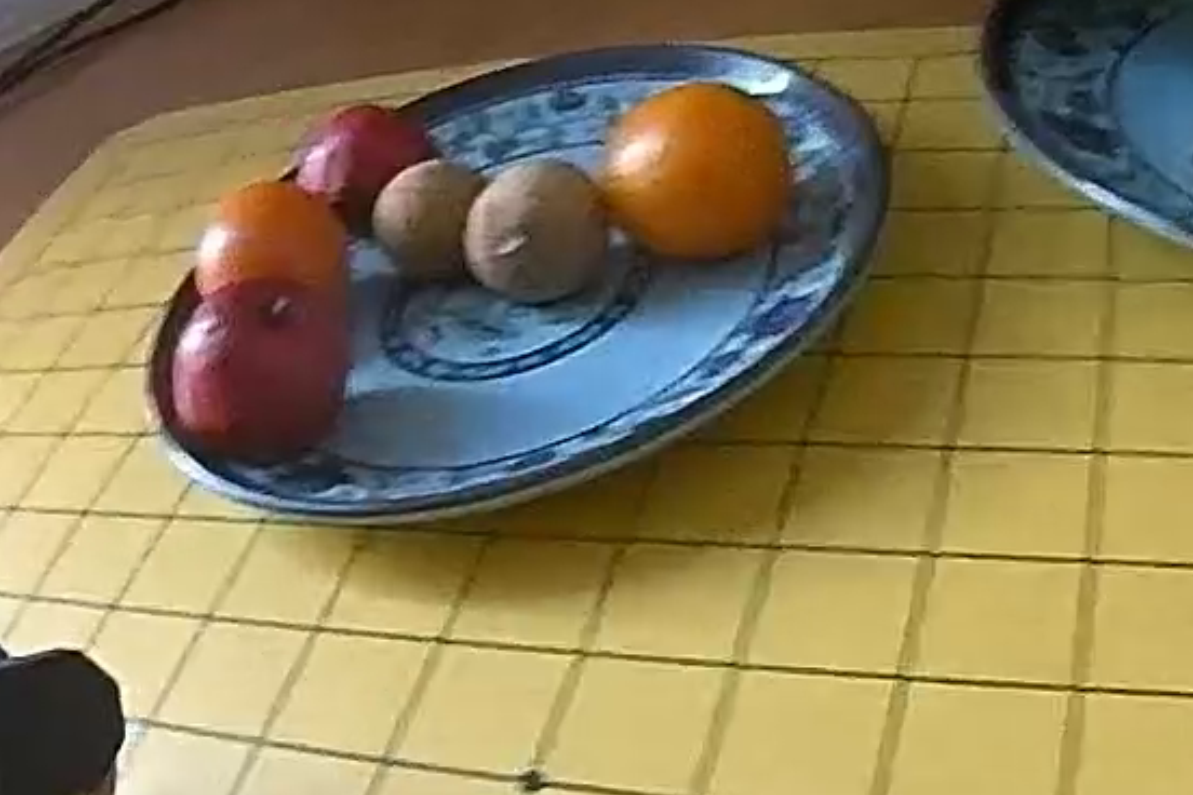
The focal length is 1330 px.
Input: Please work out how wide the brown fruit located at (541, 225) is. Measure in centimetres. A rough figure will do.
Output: Measured across, the brown fruit located at (541, 225) comes to 3 centimetres.
